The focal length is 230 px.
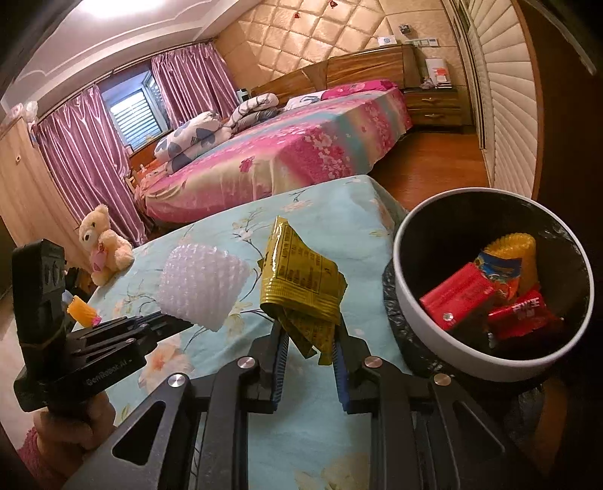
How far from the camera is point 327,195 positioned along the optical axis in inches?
14.13

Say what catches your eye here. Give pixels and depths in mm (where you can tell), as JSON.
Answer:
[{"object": "white round bin", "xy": [426, 328], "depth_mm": 130}, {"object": "crumpled yellow wrapper", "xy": [302, 279], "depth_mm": 99}, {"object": "teddy bear", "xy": [104, 243]}]

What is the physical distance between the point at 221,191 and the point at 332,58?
220.0 cm

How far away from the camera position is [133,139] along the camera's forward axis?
7.658ft

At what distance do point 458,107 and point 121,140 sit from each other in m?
3.443

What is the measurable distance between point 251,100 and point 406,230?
2.271 meters

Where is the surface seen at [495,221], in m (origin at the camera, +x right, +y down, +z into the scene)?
(0.220, -0.043, 0.201)

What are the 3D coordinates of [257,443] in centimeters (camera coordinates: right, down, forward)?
(-3.7, 14.0, 13.3)

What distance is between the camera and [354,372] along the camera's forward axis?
7.3 centimetres

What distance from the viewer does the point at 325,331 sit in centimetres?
9.8

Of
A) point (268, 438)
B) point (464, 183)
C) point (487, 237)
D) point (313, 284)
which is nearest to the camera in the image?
point (313, 284)

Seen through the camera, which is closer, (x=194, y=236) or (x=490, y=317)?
(x=490, y=317)

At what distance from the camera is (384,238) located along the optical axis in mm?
243

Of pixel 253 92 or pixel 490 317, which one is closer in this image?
pixel 490 317

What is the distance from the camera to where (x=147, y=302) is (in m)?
0.334

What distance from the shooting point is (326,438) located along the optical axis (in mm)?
124

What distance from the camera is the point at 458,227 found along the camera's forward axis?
0.222 m

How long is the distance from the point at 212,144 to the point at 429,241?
181.7 cm
